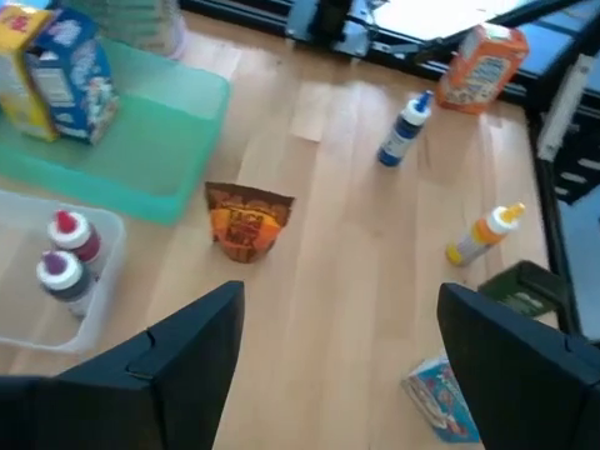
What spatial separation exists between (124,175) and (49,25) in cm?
16.0

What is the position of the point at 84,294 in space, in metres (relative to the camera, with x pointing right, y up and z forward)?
(-0.180, -0.058, 0.337)

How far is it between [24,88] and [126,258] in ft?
0.633

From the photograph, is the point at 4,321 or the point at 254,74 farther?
the point at 254,74

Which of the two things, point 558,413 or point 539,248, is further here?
point 539,248

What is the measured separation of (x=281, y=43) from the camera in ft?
2.073

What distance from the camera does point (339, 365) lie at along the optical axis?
1.356 feet

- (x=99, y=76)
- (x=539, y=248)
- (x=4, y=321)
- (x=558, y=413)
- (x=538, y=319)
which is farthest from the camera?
(x=539, y=248)

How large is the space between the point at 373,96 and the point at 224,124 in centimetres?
23.4

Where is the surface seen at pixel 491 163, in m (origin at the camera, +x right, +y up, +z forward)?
(0.286, 0.092, 0.599)

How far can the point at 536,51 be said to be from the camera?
0.660 metres

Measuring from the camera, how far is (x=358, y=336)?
432mm

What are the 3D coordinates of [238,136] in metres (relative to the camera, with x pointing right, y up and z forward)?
(-0.080, 0.114, 0.528)

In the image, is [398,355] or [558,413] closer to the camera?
[558,413]

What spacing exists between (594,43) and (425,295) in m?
0.447

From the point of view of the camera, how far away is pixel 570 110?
607 mm

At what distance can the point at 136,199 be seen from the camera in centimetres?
40.4

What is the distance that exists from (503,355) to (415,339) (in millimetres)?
391

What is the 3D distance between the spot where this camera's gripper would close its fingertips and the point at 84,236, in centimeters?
29.2

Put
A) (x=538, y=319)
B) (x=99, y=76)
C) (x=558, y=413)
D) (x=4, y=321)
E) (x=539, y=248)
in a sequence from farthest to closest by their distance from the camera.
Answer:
(x=539, y=248)
(x=538, y=319)
(x=99, y=76)
(x=4, y=321)
(x=558, y=413)

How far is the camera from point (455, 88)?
60.5cm

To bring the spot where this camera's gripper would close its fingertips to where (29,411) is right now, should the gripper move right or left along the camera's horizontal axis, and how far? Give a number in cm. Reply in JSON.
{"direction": "left", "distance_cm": 3.5}

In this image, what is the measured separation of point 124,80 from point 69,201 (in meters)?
0.176

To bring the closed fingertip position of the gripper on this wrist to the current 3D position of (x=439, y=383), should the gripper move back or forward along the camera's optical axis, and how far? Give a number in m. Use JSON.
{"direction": "forward", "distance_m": 0.244}

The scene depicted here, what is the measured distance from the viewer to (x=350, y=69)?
0.636m

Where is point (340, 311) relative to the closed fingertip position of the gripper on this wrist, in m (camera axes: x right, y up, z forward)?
(0.034, -0.075, 0.333)

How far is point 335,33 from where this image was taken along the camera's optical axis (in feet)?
2.020
